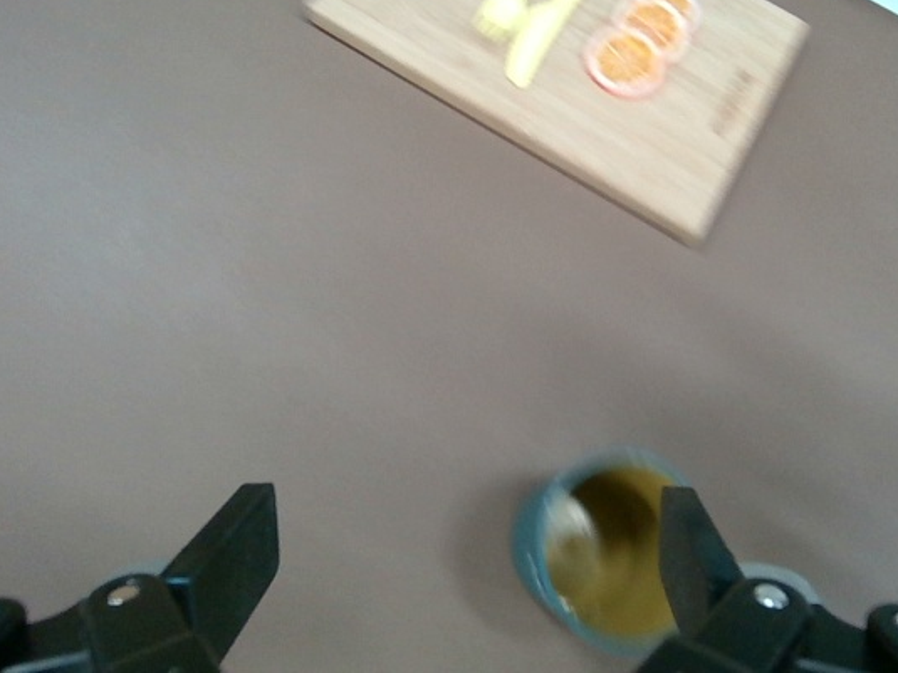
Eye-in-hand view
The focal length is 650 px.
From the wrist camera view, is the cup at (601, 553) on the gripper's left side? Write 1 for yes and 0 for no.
0

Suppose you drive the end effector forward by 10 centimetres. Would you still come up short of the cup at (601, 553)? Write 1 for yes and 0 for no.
1

